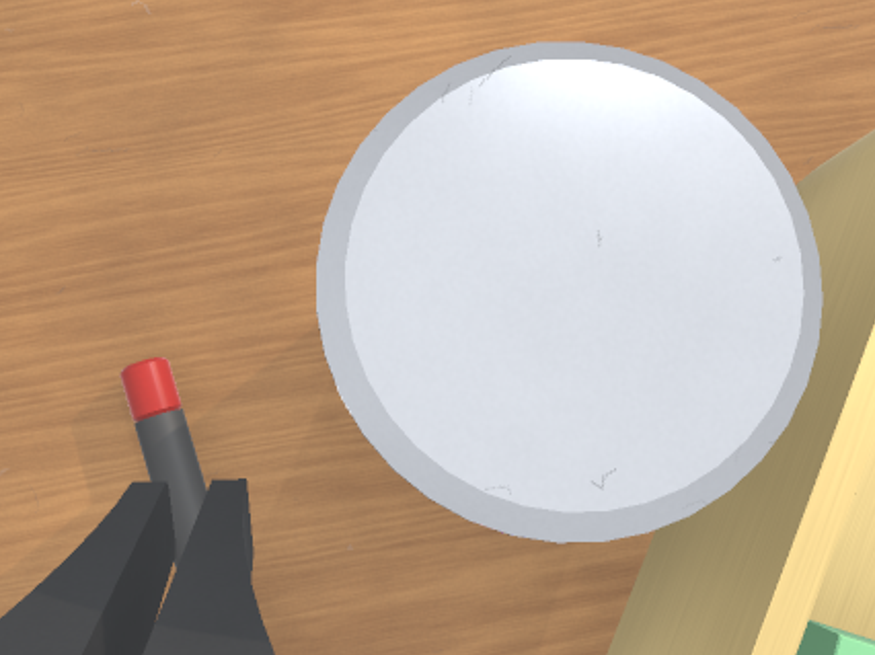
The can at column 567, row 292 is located 0.09m from the end effector's fingertips.
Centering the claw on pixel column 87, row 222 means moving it 0.04m left and 0.03m up.
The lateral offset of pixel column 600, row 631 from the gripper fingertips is 0.08m right.
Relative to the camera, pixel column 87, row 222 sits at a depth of 0.25m.
